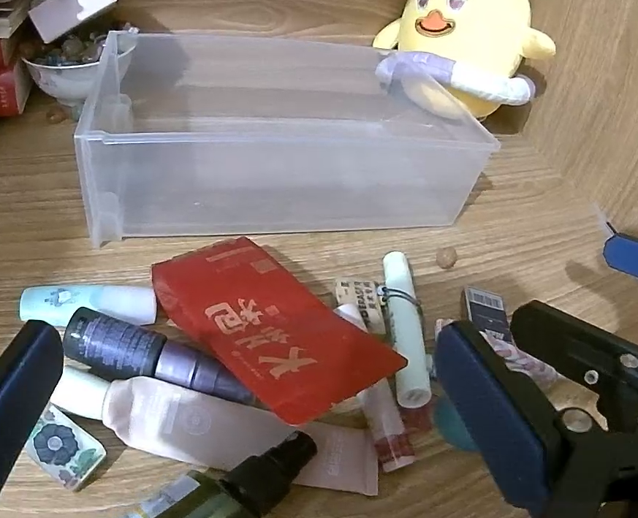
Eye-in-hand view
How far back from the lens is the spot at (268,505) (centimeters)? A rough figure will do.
about 15 centimeters
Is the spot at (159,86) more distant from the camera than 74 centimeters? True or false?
false
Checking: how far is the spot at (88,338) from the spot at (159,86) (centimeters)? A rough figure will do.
about 24 centimeters
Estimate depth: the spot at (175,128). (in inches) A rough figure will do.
about 14 inches
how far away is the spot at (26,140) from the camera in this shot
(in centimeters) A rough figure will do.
about 30 centimeters
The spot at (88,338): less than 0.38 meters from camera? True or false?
true
